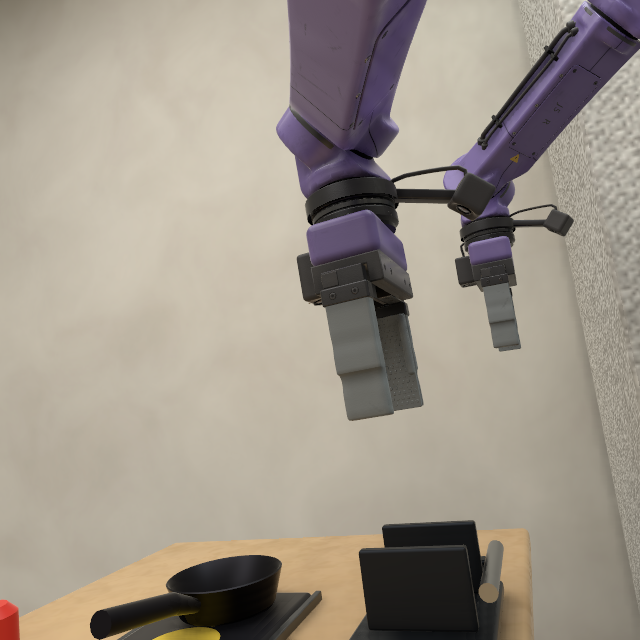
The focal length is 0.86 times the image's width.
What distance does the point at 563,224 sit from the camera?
664 millimetres

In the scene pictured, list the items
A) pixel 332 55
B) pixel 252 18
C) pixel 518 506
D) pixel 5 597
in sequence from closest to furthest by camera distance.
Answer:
pixel 332 55
pixel 518 506
pixel 252 18
pixel 5 597

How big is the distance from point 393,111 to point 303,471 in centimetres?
105.0

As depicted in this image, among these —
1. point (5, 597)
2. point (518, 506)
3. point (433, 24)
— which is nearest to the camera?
point (518, 506)

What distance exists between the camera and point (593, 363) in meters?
1.22

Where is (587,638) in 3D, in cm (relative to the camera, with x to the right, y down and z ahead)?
(62.0, 73.8, 127.9)

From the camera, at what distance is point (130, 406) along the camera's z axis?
70.15 inches

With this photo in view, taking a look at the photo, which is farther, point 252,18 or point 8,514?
point 8,514

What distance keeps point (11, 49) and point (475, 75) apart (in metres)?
1.77

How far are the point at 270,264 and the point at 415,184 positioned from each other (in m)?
0.48

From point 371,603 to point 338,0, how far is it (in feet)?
1.59

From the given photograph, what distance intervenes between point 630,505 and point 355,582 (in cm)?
65.7

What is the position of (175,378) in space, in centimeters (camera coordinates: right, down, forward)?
(-45.4, 18.4, 173.3)

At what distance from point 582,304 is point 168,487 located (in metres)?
1.28

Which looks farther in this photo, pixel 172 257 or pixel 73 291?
pixel 73 291

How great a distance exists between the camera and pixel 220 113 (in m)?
1.77

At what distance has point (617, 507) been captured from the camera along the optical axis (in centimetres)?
128.3

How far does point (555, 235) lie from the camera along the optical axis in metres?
1.39

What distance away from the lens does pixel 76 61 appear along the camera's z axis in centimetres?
200.7

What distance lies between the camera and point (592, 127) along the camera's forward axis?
33.37 inches

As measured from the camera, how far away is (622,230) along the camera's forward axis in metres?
0.82

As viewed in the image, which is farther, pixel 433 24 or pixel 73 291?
pixel 73 291

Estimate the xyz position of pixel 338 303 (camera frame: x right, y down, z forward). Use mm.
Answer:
(12, -10, 348)
